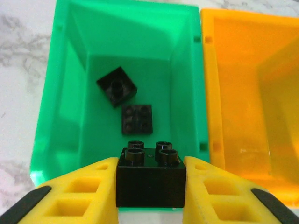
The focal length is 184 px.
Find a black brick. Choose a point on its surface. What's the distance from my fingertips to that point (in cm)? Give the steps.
Where the fingertips would meet: pixel (150, 168), depth ≈ 9.5 cm
Black brick: pixel (149, 186), depth ≈ 8.1 cm
Forward = object depth − fingertip depth = 8.1 − 9.5 = -1.4 cm
Right of the fingertips ≈ -0.1 cm
Down from the fingertips ≈ 0.3 cm
Distance = √(forward² + right² + down²) = √((-1.4)² + (-0.1)² + 0.3²) = 1.4 cm
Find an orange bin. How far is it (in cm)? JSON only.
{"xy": [247, 93], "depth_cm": 23.3}
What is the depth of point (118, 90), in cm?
18.9
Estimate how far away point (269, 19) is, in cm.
17.1
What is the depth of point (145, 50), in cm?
21.1
